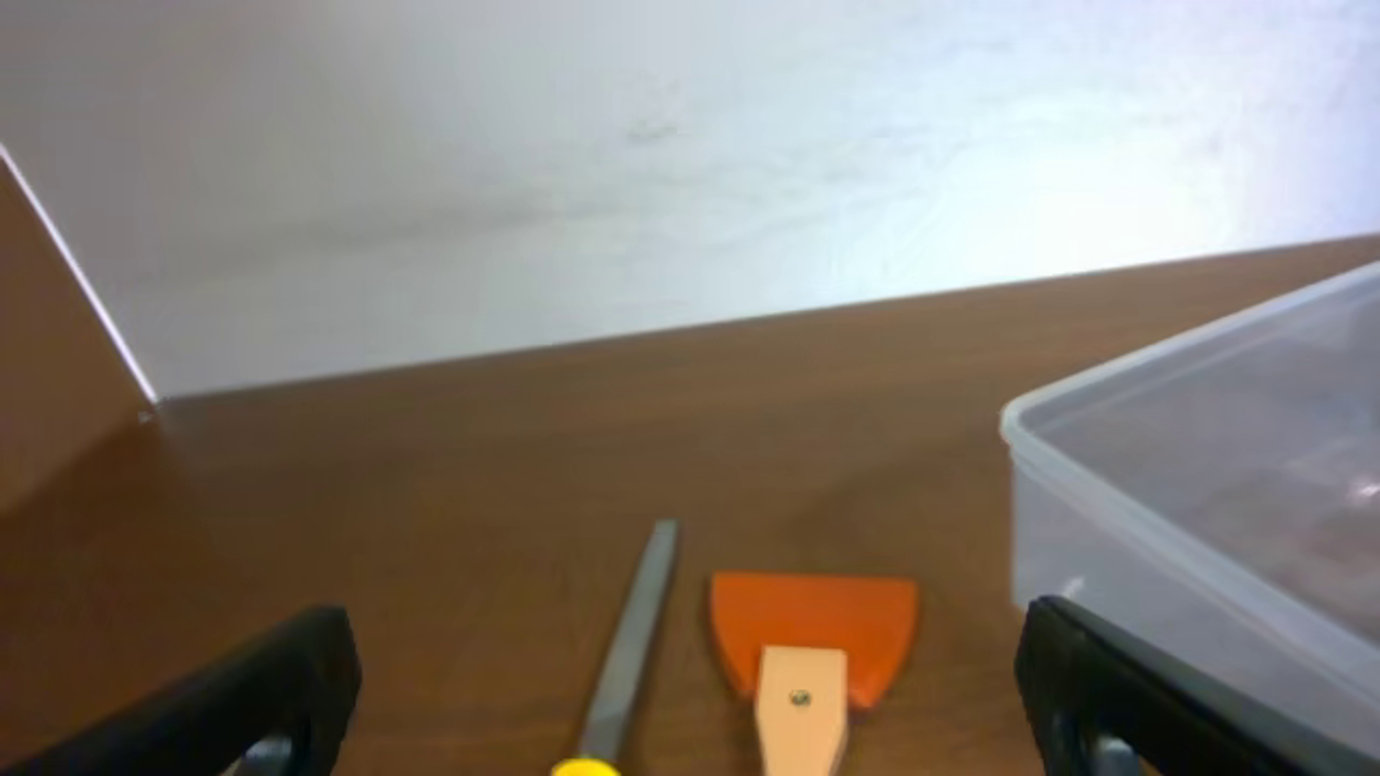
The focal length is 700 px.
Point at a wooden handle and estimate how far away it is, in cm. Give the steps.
Location: (803, 686)
Endpoints: (755, 711), (846, 711)
Size in the image = 846 - 755 = 91 px
Actual size ≈ 3.5 cm
Distance = focal length · actual size / size in the image = 700 · 3.5 / 91 = 26.9 cm
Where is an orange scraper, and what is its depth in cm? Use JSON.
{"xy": [811, 632], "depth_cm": 31.1}
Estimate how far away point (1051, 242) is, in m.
0.61
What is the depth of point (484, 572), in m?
0.39
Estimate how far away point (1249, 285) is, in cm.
55.6
